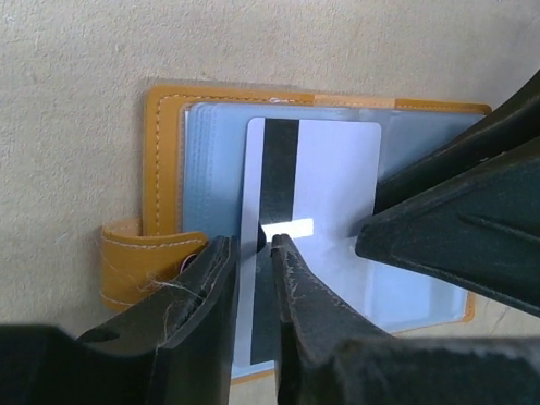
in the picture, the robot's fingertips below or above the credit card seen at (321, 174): below
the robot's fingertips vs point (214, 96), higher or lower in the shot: lower
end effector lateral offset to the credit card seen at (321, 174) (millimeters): 23 right
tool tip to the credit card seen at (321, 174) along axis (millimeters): 26
